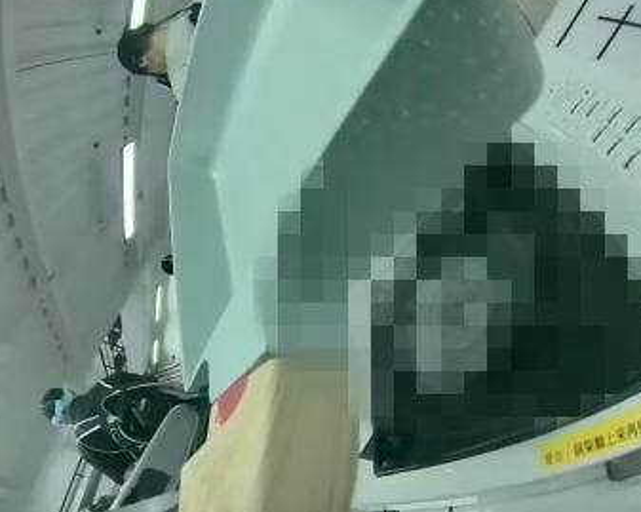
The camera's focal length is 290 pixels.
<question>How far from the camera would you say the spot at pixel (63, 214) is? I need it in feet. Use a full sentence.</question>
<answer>The camera's distance to the spot at pixel (63, 214) comes out to 8 ft.</answer>
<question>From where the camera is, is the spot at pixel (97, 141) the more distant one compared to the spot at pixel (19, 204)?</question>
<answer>Yes</answer>
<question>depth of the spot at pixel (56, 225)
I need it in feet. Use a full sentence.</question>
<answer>Measured from the camera, the spot at pixel (56, 225) is 8 ft away.</answer>
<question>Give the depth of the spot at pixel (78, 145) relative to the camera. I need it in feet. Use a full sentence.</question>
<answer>Looking through the camera, the spot at pixel (78, 145) is about 8 ft away.</answer>
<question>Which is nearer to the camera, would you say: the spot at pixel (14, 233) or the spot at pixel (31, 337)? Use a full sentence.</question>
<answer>Of the spot at pixel (14, 233) and the spot at pixel (31, 337), the lower depth value goes to the spot at pixel (14, 233).</answer>
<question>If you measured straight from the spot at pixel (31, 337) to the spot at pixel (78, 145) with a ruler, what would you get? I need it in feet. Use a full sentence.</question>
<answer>distance from the spot at pixel (31, 337) to the spot at pixel (78, 145) is roughly 8 ft</answer>
